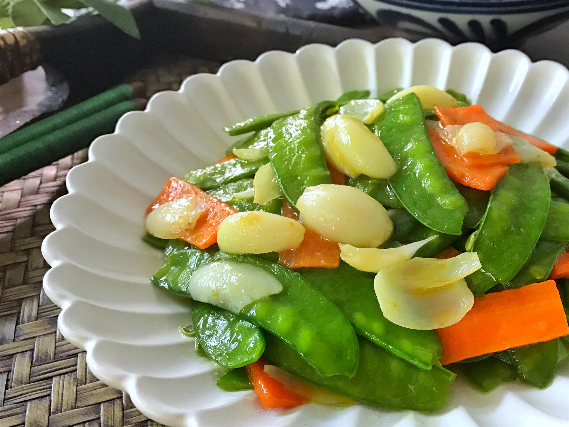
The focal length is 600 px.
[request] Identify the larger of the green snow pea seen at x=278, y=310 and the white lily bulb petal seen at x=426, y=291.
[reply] green snow pea
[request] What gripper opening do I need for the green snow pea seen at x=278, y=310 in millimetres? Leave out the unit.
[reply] 20
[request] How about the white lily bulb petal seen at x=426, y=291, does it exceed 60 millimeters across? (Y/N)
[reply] N
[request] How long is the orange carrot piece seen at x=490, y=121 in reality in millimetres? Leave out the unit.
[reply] 52
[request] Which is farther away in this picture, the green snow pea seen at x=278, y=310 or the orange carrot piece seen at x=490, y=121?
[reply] orange carrot piece
